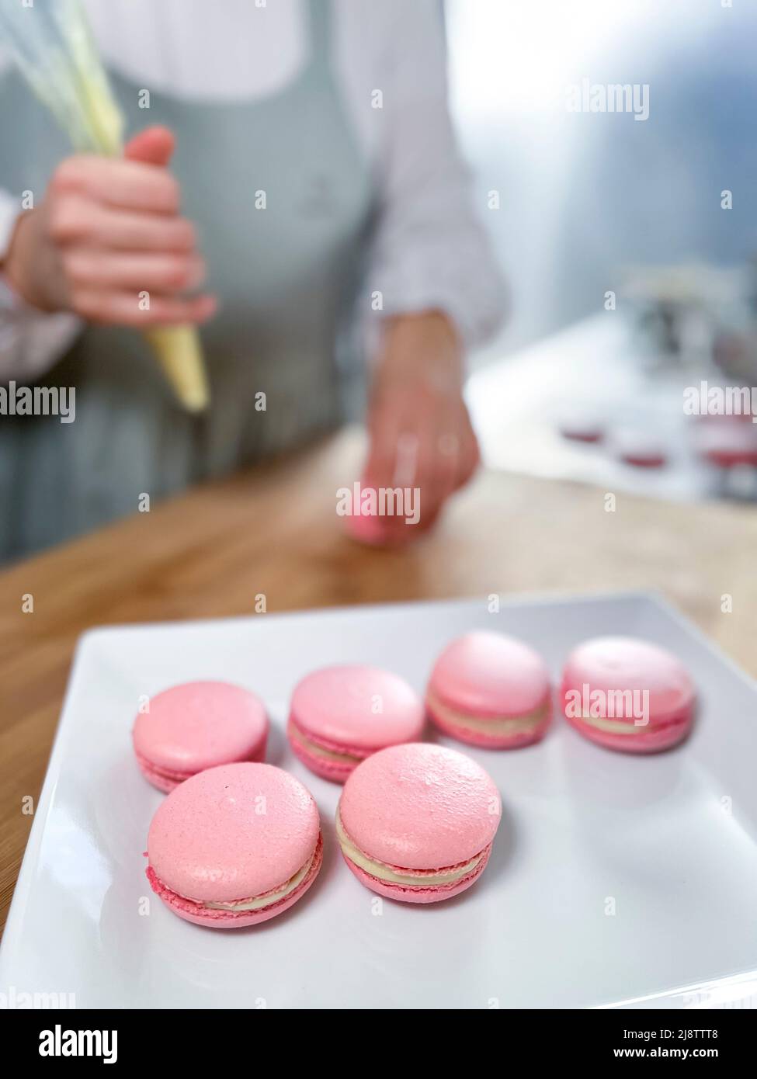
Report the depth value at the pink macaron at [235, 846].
0.290 m.
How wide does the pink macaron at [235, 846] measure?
0.045 m.
